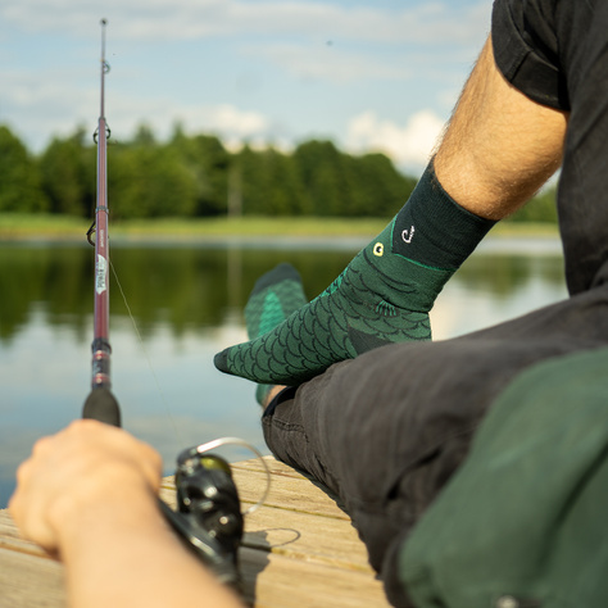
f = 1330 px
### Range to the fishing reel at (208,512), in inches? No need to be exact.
45 in

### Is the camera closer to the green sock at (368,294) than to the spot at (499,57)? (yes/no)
No

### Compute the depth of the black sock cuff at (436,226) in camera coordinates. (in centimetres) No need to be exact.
161 cm

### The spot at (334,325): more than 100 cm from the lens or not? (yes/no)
Yes

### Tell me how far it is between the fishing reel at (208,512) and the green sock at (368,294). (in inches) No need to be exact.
24 in

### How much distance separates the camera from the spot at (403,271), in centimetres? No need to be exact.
167 cm

